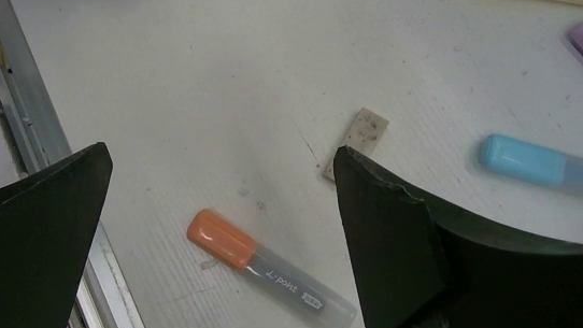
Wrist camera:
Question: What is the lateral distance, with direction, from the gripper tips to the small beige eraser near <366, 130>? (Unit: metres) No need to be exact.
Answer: right by 0.09 metres

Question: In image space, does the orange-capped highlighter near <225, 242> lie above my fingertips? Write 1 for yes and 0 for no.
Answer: 0

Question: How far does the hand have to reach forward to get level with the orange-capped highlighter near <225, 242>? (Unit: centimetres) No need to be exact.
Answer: 2 centimetres

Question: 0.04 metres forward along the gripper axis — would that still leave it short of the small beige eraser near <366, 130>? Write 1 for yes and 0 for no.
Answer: 1

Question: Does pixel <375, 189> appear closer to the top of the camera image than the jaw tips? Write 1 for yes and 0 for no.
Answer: 0

